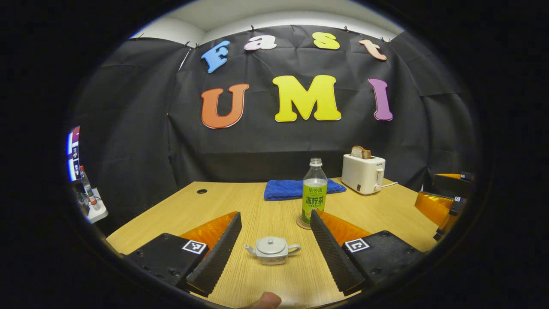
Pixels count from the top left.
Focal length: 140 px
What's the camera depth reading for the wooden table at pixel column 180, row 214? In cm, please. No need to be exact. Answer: 35
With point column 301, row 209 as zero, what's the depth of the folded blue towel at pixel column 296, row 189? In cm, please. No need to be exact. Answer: 11
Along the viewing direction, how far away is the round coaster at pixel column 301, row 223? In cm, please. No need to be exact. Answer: 33
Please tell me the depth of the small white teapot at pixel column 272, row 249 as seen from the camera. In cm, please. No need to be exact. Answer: 17
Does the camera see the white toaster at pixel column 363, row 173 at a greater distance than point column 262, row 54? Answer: No
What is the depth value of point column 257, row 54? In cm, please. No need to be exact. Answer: 62
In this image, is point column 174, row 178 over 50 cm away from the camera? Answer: Yes
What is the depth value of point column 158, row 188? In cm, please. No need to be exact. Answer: 60
